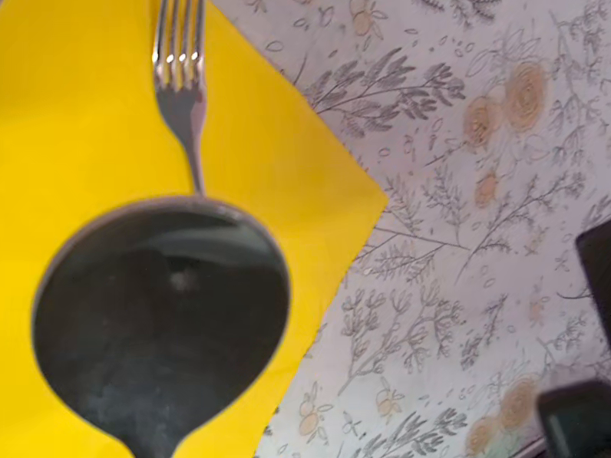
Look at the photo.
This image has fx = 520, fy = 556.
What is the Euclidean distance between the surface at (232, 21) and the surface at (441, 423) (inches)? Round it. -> 11 inches.
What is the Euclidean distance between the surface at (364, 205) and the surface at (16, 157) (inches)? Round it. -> 7 inches.
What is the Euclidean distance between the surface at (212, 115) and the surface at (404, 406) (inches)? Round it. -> 9 inches.
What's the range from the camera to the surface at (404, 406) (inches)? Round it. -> 14 inches.
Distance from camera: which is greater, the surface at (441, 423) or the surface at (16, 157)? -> The surface at (441, 423).
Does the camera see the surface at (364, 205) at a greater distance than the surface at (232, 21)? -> Yes.
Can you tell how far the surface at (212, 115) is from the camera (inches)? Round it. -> 8 inches.
